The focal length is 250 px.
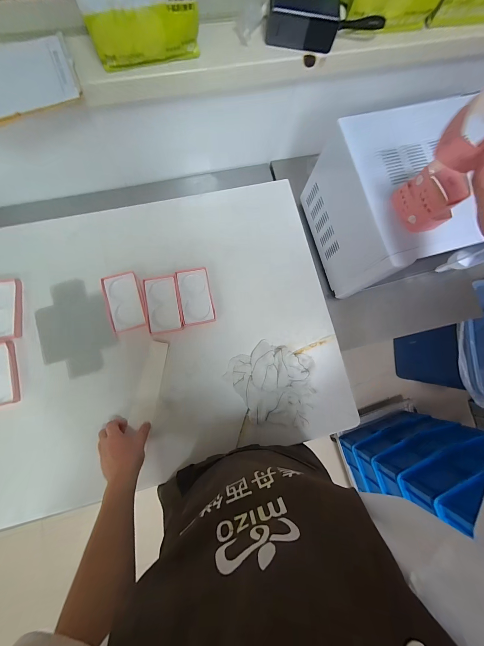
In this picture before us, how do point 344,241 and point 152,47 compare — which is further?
point 344,241

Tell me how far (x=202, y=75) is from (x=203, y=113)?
0.092 m

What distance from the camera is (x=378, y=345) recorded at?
59.12 inches

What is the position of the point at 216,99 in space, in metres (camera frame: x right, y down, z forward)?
(-0.062, -0.536, 0.606)

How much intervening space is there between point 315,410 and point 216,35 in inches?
32.40

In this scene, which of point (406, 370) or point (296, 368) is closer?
point (296, 368)

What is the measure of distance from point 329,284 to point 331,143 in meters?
0.322

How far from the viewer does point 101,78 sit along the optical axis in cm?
45.7

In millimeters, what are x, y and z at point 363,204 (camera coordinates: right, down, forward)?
(236, -231, 492)

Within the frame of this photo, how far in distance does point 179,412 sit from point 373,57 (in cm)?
90.0

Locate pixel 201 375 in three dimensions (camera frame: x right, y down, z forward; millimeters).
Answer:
(-101, 131, 629)

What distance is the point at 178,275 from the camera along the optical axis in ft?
2.125

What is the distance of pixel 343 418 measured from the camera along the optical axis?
0.642 m

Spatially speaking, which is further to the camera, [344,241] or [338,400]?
[338,400]

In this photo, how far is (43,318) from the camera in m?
0.629

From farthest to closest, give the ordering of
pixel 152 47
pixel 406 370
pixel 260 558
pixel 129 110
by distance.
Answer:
1. pixel 406 370
2. pixel 129 110
3. pixel 152 47
4. pixel 260 558

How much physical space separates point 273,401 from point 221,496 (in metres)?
0.314

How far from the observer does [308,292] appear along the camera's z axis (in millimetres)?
692

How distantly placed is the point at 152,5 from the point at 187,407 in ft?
2.395

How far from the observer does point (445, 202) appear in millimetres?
391

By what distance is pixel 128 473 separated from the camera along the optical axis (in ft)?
1.534

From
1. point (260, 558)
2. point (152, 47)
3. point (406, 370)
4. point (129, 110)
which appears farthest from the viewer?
point (406, 370)

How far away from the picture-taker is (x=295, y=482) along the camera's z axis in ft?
1.055
